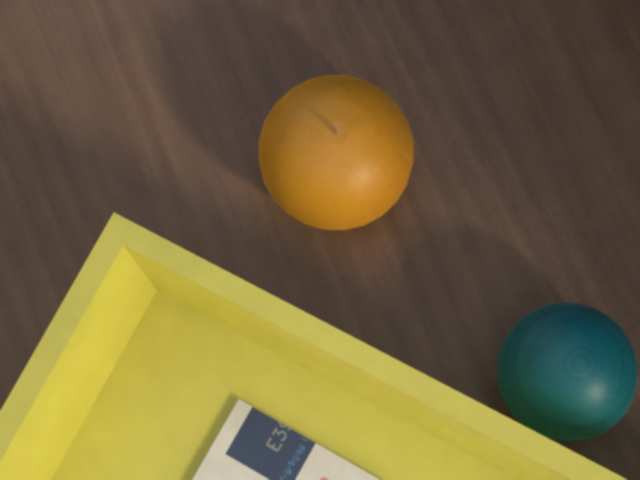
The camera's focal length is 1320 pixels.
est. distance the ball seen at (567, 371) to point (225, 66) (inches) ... 9.6
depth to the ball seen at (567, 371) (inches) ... 23.8
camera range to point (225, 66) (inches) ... 27.7
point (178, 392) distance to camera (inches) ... 26.2
